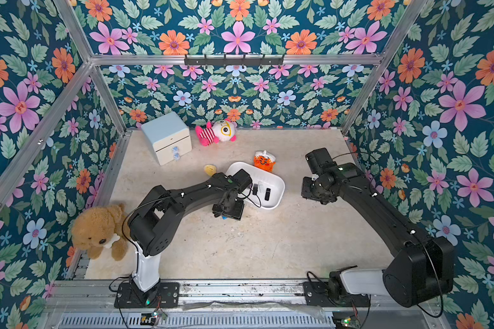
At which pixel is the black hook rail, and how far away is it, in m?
(205, 61), 0.938 m
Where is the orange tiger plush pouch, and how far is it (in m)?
(265, 160), 1.034 m
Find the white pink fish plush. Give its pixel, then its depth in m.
(215, 131), 1.126 m
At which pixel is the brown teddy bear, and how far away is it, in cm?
(95, 229), 70.0 cm
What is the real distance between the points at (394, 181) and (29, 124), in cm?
129.4
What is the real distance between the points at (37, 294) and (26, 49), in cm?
73.7
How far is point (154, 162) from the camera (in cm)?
108.8
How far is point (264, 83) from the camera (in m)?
1.067
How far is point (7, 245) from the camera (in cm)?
62.1
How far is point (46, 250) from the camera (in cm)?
75.8
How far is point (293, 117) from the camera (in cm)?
121.7
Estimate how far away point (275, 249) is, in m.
0.848
